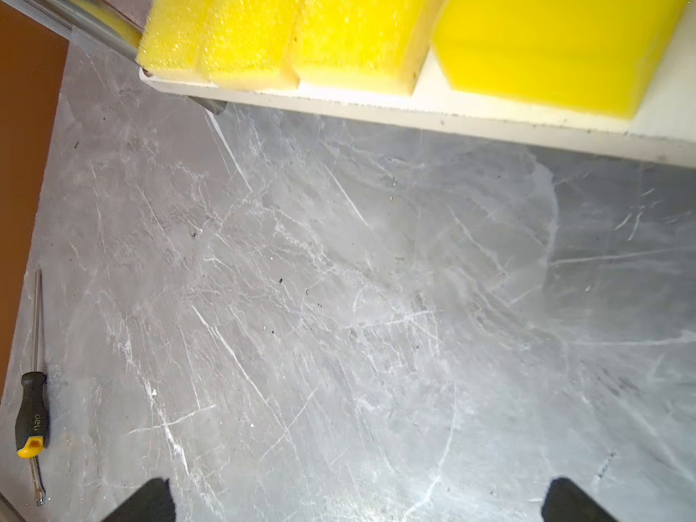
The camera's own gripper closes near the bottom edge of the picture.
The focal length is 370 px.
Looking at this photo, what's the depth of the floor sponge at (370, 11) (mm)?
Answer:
163
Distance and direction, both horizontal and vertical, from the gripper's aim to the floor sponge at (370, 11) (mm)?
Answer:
right by 6, up by 116
